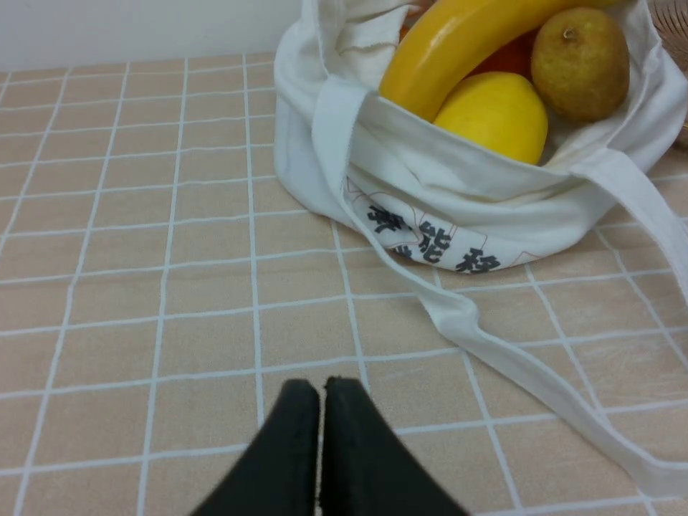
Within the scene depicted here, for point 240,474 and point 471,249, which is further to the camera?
point 471,249

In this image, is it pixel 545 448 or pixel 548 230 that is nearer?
pixel 545 448

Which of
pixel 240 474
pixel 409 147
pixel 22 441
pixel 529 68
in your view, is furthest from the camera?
pixel 529 68

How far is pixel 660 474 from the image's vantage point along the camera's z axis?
25.5 centimetres

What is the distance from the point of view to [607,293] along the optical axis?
1.102 feet

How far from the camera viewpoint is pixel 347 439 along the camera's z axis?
0.09 meters

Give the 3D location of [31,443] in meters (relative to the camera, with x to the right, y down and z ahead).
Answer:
(-0.133, 0.079, 0.269)

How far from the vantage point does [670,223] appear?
28.4cm

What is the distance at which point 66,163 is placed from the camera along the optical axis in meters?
0.43

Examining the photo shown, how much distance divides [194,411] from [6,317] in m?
0.12

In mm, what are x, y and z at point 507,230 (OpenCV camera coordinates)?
(82, -14, 331)

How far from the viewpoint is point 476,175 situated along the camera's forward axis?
314mm

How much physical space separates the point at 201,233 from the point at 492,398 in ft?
0.61

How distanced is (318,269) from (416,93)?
4.13 inches

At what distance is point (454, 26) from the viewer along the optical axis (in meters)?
0.33

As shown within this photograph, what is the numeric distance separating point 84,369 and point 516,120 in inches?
9.73

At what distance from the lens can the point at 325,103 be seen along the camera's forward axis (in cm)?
30.1

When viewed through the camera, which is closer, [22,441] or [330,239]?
[22,441]

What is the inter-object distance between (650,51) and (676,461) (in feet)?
0.69

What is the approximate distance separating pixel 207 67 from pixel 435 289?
0.33 m

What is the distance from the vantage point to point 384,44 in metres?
0.36

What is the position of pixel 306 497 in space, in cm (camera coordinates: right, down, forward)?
(-0.5, 2.9, 7.8)

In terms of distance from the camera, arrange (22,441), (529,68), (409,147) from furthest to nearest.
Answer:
(529,68)
(409,147)
(22,441)
